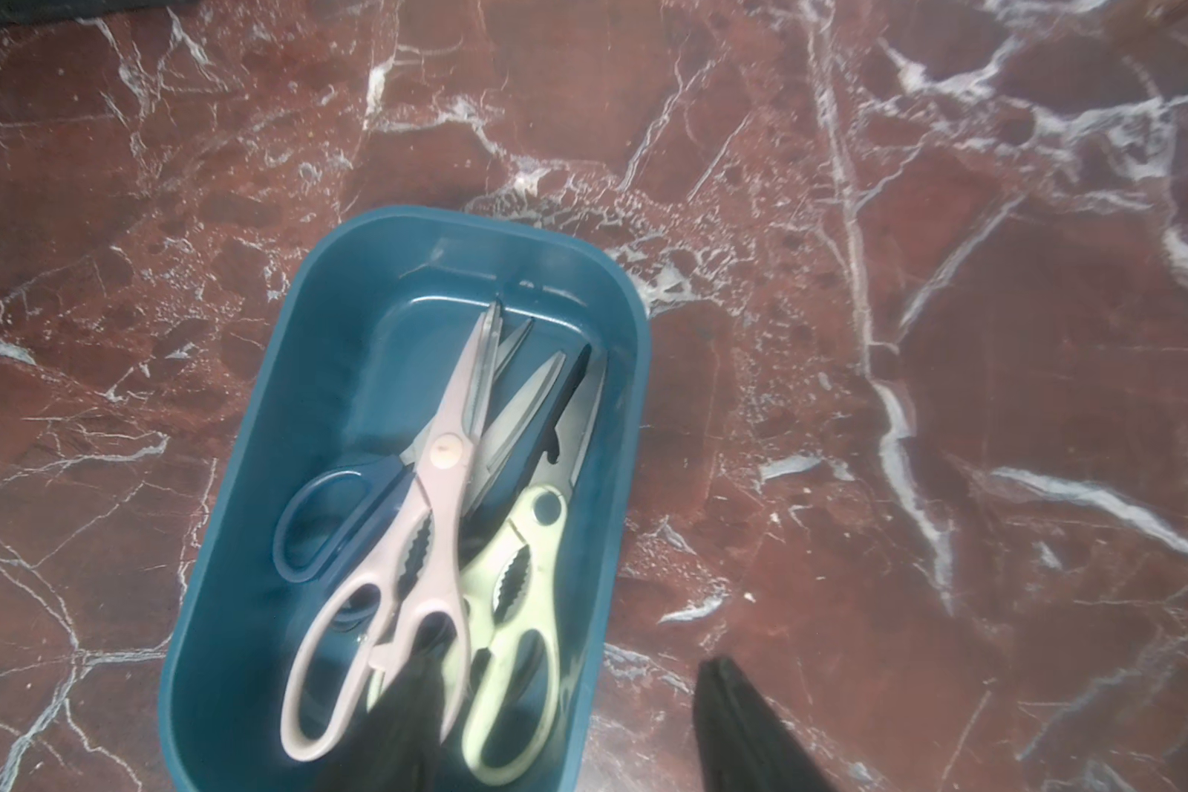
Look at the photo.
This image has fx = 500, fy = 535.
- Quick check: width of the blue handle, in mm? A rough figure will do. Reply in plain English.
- 44 millimeters or so.
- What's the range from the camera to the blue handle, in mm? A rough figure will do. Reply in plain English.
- Roughly 241 millimeters from the viewpoint.
